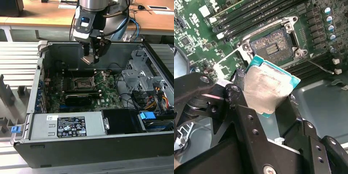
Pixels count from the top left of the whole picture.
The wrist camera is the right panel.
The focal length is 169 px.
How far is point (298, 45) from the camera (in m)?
0.27
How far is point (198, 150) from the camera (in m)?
0.31
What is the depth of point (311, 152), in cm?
8.8
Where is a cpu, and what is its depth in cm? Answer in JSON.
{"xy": [267, 90], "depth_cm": 14.4}
